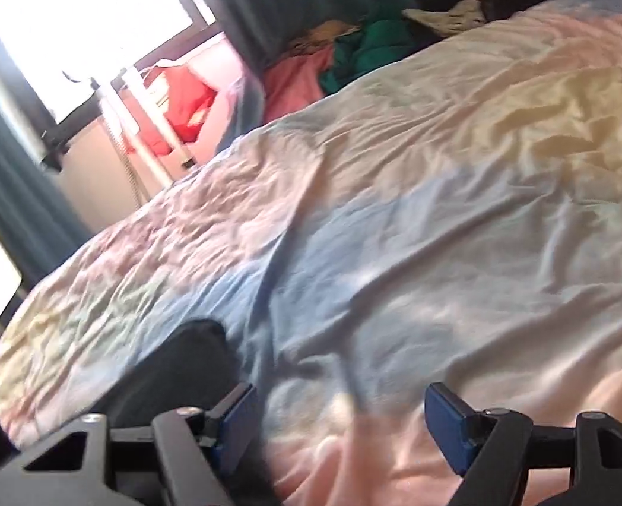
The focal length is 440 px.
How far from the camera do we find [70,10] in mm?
1544

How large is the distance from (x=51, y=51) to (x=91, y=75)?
0.81 metres

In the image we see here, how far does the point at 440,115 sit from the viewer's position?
55.4 centimetres

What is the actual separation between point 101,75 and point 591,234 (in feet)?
4.37

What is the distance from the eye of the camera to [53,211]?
5.552 feet

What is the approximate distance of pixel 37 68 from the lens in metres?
1.61

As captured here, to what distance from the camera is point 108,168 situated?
1.76 metres

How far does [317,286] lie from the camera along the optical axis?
1.245 ft

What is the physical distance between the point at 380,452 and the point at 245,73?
142.2cm

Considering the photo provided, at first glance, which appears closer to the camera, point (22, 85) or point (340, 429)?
point (340, 429)

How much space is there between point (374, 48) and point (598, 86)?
90.5 cm

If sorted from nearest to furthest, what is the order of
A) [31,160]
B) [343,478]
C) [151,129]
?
[343,478], [151,129], [31,160]

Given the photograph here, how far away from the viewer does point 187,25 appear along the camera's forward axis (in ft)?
5.46

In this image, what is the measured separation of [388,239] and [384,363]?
13.9 cm

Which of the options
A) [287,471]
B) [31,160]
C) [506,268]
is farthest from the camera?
[31,160]

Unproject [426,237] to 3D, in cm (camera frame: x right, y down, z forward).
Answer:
(9.3, -1.3, 34.9)

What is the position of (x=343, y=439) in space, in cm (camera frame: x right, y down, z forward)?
(1.8, 10.8, 24.1)

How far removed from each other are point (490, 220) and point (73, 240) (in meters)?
1.85

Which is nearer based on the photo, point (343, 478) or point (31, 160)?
point (343, 478)

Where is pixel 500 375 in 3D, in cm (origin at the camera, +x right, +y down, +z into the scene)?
(10.4, 6.6, 22.0)

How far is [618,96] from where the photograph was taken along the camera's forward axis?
1.286ft

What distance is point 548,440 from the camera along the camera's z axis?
78mm
